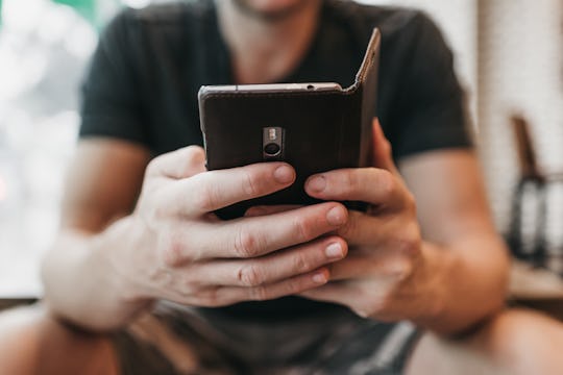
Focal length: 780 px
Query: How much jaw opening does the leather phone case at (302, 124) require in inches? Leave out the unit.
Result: 2.8
